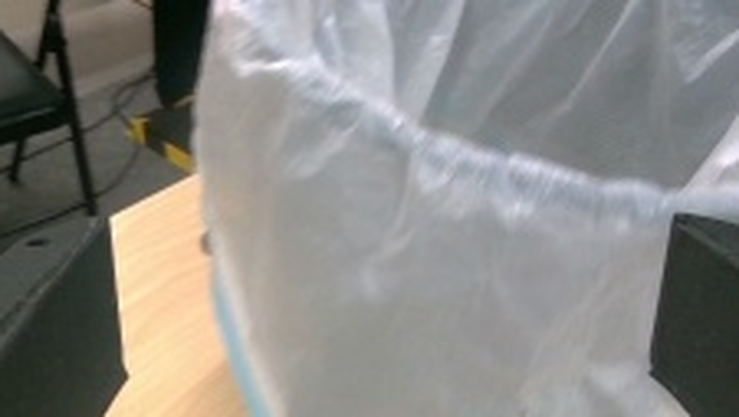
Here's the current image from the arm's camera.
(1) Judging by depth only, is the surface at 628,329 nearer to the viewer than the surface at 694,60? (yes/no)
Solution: Yes
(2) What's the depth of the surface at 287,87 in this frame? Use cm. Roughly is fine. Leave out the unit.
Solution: 19
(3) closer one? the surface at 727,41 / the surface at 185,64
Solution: surface at 727,41
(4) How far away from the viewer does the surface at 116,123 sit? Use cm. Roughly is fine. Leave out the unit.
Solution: 180
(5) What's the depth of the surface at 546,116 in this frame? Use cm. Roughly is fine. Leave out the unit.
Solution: 39
